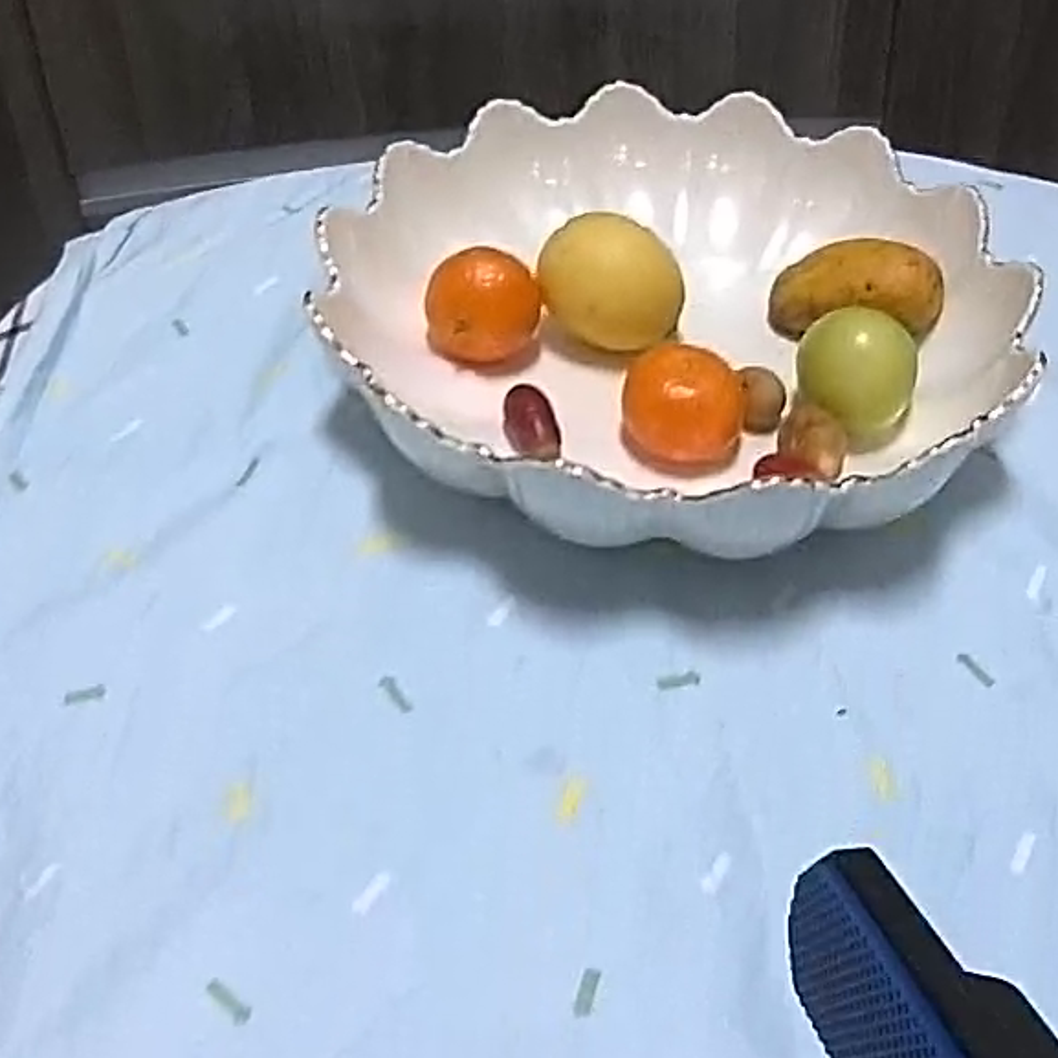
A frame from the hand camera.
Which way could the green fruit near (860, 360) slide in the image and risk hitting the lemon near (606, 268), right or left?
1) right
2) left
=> 2
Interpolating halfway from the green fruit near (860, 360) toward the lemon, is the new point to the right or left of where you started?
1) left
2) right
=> 1
